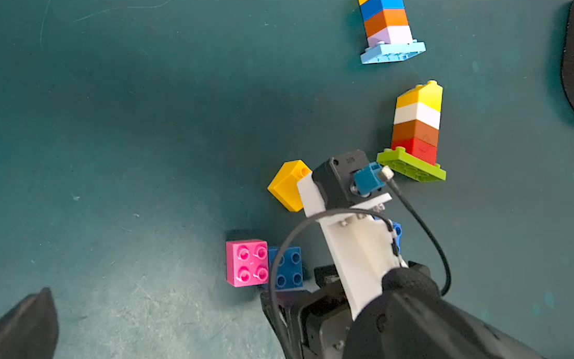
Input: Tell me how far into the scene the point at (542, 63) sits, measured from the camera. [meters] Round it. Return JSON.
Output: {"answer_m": 0.55}
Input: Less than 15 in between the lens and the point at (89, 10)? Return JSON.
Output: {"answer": true}
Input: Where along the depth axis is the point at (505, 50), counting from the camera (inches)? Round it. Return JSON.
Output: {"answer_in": 20}
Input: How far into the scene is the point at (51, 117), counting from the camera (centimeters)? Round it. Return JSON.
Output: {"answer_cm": 24}
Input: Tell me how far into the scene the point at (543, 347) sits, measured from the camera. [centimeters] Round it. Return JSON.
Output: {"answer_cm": 49}
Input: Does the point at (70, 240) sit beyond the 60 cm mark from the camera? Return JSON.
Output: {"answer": false}
